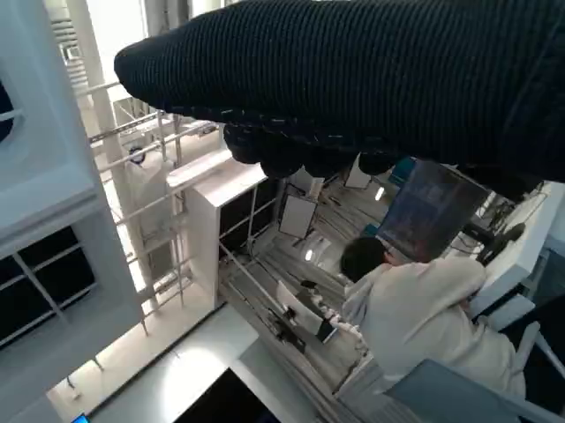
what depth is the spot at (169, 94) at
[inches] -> 3.2 in
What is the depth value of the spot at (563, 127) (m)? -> 0.048 m
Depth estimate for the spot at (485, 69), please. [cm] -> 5.2 cm
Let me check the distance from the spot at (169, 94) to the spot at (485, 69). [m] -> 0.063 m
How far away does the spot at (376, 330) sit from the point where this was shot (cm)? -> 104.7 cm
